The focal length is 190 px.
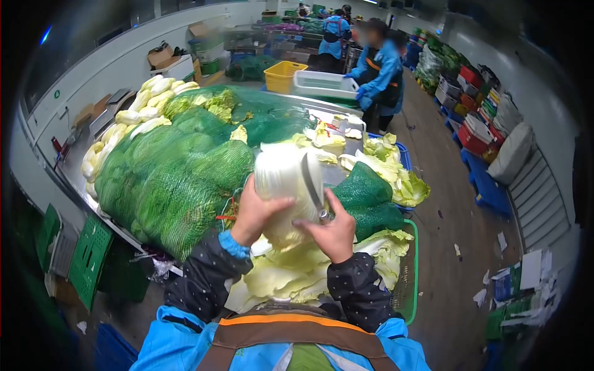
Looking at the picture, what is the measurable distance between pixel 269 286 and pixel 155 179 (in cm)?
41.4

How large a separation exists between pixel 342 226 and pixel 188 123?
876 millimetres

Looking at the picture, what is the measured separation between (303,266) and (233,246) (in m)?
0.290

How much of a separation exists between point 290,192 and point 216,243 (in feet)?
0.481

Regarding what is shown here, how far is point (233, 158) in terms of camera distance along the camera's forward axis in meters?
0.548

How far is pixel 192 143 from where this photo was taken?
544 mm

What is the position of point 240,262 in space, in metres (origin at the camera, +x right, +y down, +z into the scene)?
(-0.097, 0.136, 0.290)

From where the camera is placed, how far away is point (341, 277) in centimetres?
28.7

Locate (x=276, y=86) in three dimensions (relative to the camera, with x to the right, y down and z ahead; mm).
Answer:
(-340, -1463, 2642)

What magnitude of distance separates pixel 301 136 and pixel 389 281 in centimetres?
90.3

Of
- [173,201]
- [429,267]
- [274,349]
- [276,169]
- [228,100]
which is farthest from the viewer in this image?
[429,267]

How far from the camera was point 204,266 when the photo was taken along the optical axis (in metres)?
0.266

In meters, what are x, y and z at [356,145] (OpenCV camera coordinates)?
(0.298, -0.188, 0.942)

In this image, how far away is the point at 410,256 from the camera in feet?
2.847

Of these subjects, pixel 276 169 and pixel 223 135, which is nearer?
pixel 276 169

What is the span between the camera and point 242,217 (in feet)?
0.991

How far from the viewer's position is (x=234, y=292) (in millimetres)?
416

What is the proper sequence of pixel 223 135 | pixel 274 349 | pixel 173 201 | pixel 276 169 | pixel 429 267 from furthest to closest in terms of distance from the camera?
pixel 429 267 > pixel 223 135 > pixel 173 201 > pixel 276 169 > pixel 274 349

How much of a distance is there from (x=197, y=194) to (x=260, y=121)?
59.9 cm

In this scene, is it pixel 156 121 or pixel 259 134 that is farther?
pixel 259 134

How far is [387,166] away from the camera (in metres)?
0.862

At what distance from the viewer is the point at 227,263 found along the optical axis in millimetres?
261

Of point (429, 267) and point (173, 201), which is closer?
point (173, 201)
